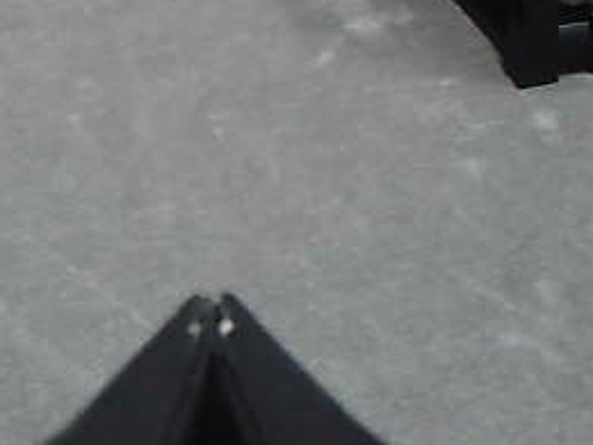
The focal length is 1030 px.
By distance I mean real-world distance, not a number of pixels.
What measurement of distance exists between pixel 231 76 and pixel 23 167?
0.304 feet

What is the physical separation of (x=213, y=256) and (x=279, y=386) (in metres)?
0.22

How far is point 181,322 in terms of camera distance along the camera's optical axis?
122 millimetres

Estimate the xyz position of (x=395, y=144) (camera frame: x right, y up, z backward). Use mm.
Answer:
(35, 27, -366)

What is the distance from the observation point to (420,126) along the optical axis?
375 mm

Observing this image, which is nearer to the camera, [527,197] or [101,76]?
[527,197]

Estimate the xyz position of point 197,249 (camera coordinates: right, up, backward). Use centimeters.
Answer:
(-3.1, -0.9, -32.4)

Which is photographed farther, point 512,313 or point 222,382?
point 512,313

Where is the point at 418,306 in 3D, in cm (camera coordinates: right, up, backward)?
(3.4, -2.4, -30.3)

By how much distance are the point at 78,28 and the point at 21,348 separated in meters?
0.19

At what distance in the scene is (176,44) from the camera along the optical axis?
0.43m

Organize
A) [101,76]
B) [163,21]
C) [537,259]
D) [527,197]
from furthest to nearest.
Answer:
1. [163,21]
2. [101,76]
3. [527,197]
4. [537,259]

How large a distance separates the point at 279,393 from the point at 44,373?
193mm

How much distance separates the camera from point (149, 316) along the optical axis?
0.30 meters

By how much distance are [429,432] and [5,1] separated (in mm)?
298

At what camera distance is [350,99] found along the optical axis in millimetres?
391

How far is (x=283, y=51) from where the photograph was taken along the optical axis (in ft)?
1.38

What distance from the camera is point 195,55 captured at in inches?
16.49

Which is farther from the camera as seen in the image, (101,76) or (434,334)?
(101,76)

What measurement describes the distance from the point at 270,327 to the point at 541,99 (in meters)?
0.15

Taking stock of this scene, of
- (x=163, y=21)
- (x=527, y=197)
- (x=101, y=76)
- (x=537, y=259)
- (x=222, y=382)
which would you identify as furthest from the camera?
(x=163, y=21)

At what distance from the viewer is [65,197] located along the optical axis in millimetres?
345

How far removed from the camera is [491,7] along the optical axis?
42.0 cm
